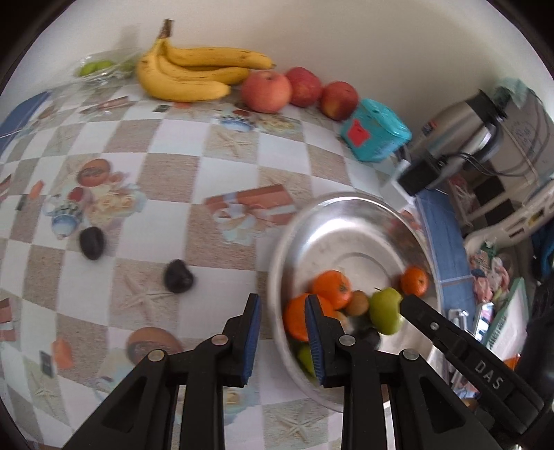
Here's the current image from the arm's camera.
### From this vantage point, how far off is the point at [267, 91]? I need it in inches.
9.3 inches

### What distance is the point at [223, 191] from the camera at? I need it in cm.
20.6 centimeters

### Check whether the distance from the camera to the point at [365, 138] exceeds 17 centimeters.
Yes

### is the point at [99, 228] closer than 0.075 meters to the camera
No

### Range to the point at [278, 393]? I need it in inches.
6.0 inches

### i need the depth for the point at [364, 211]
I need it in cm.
23.6 centimeters

